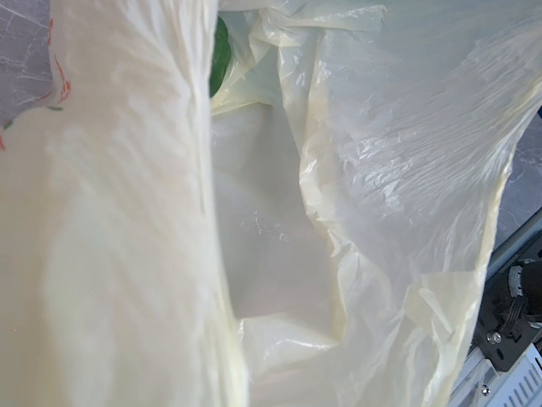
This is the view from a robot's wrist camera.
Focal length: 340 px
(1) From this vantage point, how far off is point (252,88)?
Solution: Depth: 13.1 in.
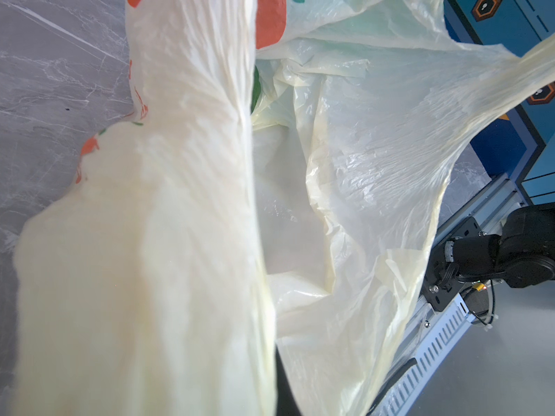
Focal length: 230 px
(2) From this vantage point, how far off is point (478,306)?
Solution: Depth: 16.9 in.
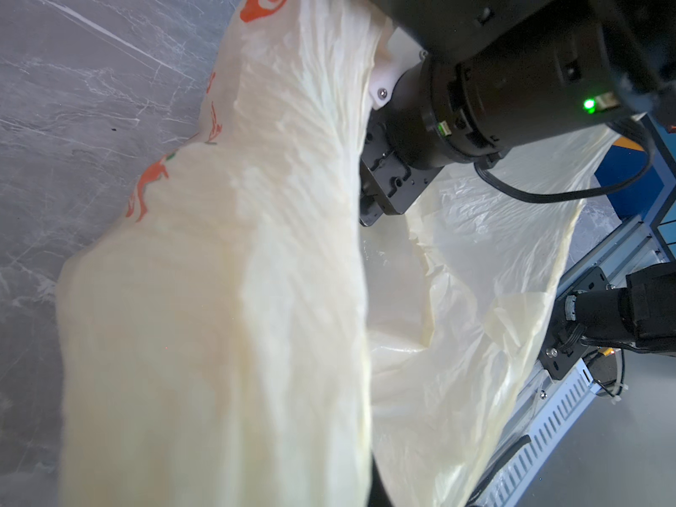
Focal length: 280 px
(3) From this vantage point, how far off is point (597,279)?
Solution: Depth: 17.3 in.
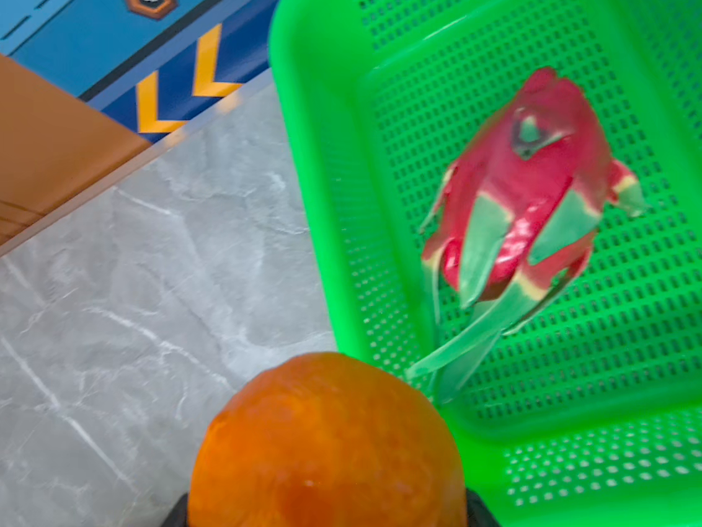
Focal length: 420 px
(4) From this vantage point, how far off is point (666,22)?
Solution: Depth: 10.6 in.
